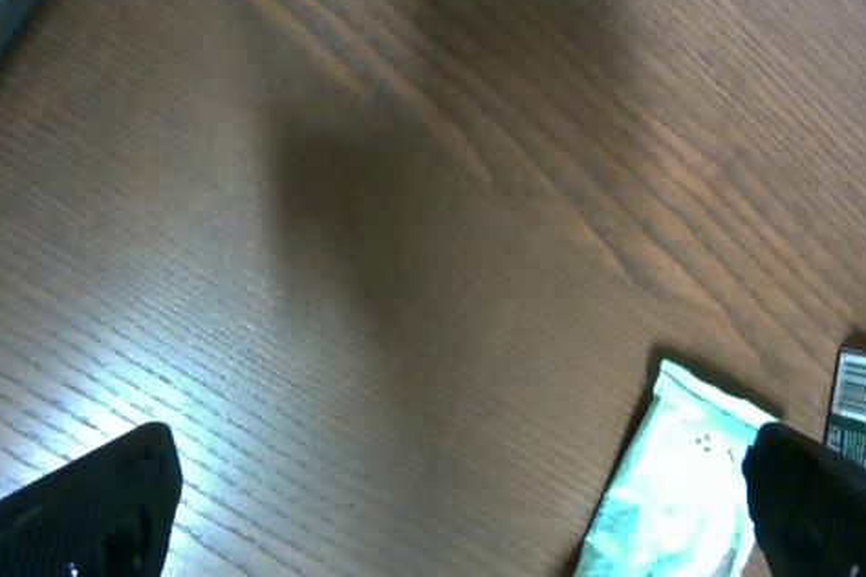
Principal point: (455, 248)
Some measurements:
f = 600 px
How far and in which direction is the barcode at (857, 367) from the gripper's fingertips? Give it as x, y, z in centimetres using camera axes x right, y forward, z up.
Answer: (19.9, 19.5, -2.5)
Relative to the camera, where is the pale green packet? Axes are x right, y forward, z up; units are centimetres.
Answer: (8.8, 24.0, -11.2)
